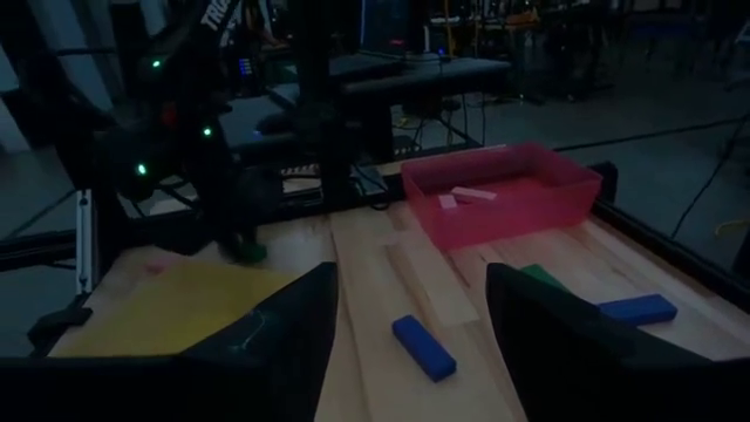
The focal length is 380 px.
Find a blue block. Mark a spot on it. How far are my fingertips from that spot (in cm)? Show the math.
Where the fingertips would meet: pixel (415, 276), depth ≈ 10.9 cm
Blue block: pixel (430, 355), depth ≈ 34.8 cm
Ahead = object depth - fingertip depth = 34.8 - 10.9 = 23.9 cm
Right of the fingertips ≈ 3.8 cm
Down from the fingertips ≈ 11.3 cm
Total distance = √(ahead² + right² + down²) = √(23.9² + 3.8² + 11.3²) = 26.7 cm
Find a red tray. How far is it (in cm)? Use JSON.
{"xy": [534, 177], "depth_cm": 67.2}
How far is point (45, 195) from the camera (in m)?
3.08
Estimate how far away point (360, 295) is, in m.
0.45
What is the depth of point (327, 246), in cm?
55.5
